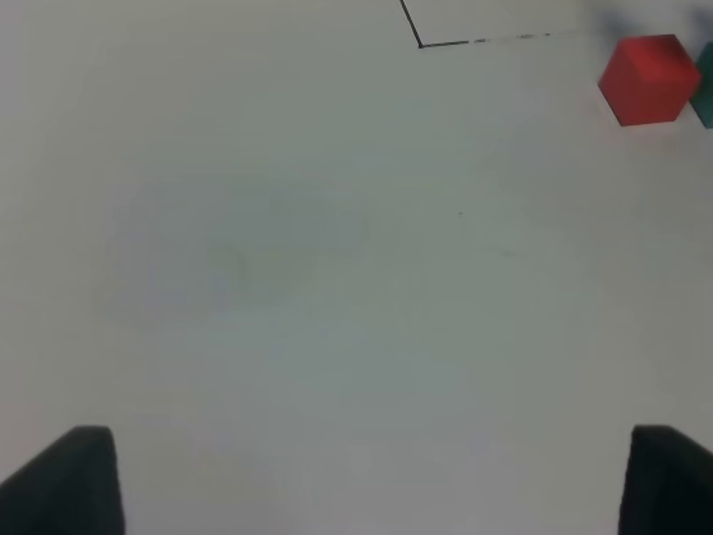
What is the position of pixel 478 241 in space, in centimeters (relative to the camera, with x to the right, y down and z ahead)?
(6.6, -1.4, 42.3)

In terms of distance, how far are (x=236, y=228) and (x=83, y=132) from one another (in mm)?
111

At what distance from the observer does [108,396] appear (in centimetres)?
35.6

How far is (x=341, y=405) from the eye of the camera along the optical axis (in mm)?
363

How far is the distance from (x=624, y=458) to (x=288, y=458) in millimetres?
151

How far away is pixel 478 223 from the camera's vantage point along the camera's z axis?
16.90 inches

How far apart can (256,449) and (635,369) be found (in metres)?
0.19

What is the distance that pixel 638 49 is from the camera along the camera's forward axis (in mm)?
468

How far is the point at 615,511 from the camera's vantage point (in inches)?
13.46

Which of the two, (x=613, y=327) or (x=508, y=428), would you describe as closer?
(x=508, y=428)

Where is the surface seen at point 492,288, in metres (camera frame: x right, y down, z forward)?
(0.071, 0.011, 0.406)

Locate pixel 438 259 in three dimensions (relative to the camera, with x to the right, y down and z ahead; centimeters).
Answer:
(4.4, -0.4, 41.4)

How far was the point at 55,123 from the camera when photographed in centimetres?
44.6

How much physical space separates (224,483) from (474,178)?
0.720 ft

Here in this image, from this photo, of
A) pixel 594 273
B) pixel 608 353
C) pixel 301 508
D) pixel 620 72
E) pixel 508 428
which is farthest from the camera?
pixel 620 72

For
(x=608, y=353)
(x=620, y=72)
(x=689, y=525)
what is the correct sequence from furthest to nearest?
(x=620, y=72) → (x=608, y=353) → (x=689, y=525)

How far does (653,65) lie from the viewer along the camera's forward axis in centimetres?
46.0

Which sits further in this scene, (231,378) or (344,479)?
(231,378)

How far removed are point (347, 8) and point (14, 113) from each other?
0.727 feet

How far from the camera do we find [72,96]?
459mm

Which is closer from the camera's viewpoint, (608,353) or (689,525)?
(689,525)

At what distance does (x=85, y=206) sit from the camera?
0.42 meters

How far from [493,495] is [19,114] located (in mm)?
332
